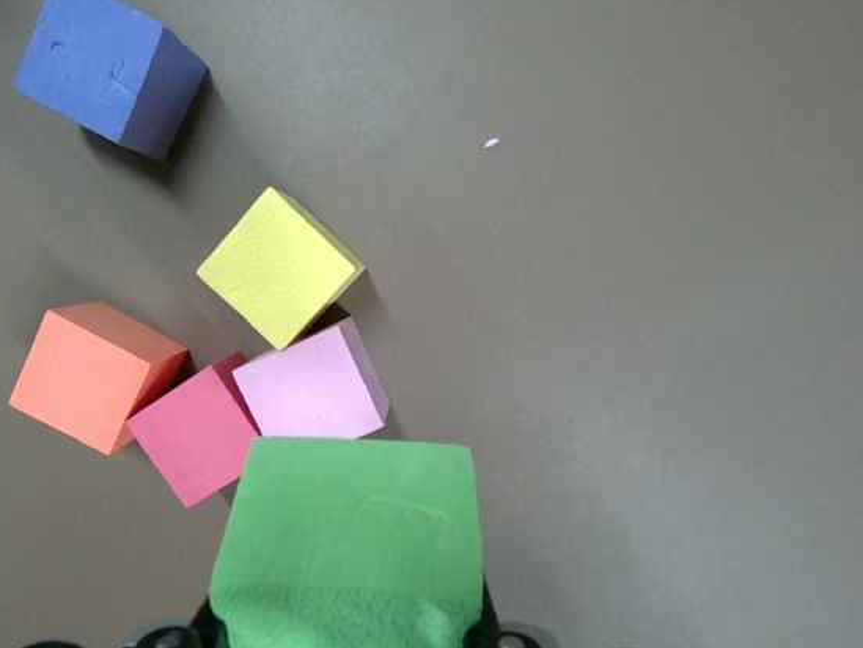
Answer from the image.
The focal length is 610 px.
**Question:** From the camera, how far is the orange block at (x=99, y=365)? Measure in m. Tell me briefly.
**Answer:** The orange block at (x=99, y=365) is at a depth of 0.327 meters.

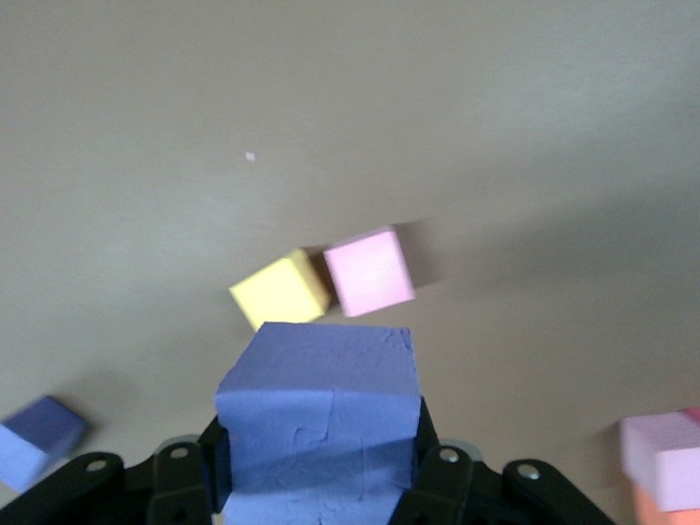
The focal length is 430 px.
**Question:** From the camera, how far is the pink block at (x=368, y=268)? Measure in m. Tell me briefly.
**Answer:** The pink block at (x=368, y=268) is at a depth of 0.372 meters.

